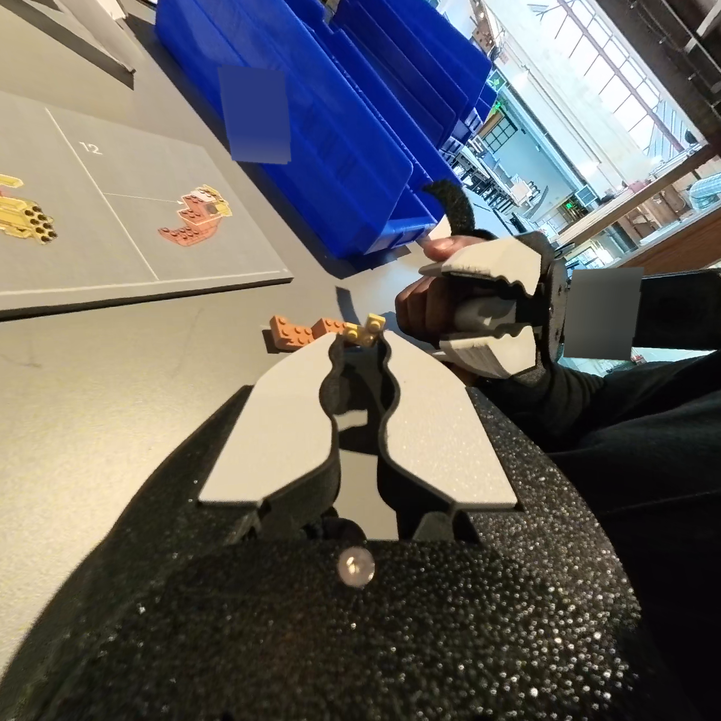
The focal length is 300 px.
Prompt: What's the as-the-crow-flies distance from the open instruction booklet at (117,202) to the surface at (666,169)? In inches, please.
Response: 265.7 in

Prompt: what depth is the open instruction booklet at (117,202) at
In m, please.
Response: 0.162 m

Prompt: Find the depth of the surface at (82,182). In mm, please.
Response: 154 mm

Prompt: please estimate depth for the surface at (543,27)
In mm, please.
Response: 4592 mm

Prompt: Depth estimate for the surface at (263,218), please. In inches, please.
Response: 9.8 in

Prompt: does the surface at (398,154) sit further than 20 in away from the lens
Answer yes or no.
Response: No

